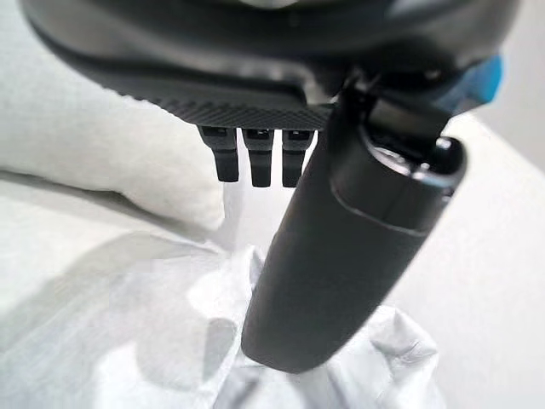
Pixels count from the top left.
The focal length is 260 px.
The spot at (x=151, y=344) has a depth from the camera of 16 cm.
Checking the spot at (x=196, y=100) against the spot at (x=266, y=292), the one with less depth is the spot at (x=196, y=100).
Of the spot at (x=428, y=203) and the spot at (x=125, y=343), the more remote from the camera is the spot at (x=125, y=343).
The spot at (x=385, y=164) sits 5 cm from the camera.
As far as I can tell, the spot at (x=79, y=123) is 19 cm from the camera.
As the crow flies, the spot at (x=428, y=203) to the spot at (x=79, y=123) is 23 cm.
The segment joining the spot at (x=125, y=343) and the spot at (x=196, y=100) has a length of 17 cm.
